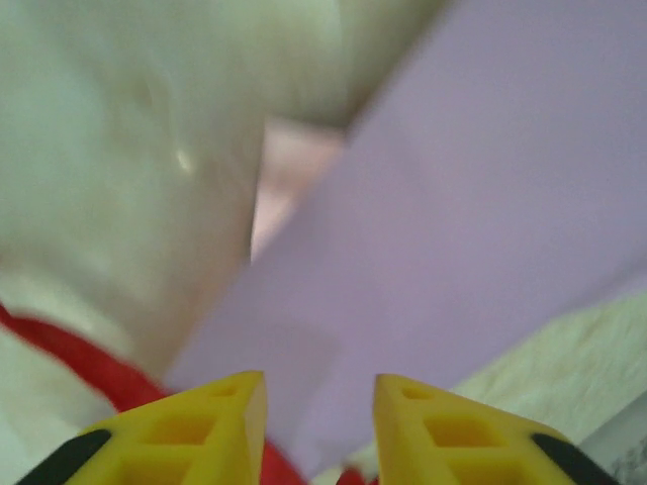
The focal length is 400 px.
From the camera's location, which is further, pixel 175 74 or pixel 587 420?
pixel 587 420

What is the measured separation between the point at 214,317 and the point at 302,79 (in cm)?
10.8

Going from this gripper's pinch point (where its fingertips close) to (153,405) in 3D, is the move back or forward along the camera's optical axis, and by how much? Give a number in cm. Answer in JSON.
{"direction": "back", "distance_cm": 2.1}

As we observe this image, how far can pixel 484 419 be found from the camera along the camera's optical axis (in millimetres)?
70

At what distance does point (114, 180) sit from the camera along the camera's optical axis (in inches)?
5.53

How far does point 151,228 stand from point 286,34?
8.8 cm

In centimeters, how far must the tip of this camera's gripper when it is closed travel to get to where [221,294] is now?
10.2

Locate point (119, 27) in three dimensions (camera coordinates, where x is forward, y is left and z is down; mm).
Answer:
(119, 60, -66)

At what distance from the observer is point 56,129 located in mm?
125

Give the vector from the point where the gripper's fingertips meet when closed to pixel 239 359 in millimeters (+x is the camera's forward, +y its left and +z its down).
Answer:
(98, 38, 20)

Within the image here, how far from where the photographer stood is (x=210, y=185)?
15.6 cm

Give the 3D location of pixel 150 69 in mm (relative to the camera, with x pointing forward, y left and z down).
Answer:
(128, 54, -57)

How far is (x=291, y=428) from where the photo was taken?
0.722ft

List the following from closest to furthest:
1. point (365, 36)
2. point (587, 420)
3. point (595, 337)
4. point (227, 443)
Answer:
point (227, 443) < point (365, 36) < point (595, 337) < point (587, 420)

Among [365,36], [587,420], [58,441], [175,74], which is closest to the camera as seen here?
[175,74]

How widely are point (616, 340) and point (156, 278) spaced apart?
0.501 meters

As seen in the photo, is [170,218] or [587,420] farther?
[587,420]

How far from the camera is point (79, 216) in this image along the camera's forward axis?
0.465ft

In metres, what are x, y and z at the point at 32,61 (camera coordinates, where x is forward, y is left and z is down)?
(0.115, 0.083, -0.054)

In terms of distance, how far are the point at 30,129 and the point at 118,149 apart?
0.99 inches

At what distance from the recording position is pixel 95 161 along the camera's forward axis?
135 mm

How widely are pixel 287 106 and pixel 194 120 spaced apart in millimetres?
35

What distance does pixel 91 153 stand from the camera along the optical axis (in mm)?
133

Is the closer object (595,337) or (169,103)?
(169,103)

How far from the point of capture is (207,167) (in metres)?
0.152

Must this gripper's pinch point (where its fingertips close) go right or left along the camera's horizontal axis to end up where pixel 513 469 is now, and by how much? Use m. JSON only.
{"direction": "right", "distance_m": 0.029}

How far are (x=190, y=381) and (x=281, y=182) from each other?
0.109 metres
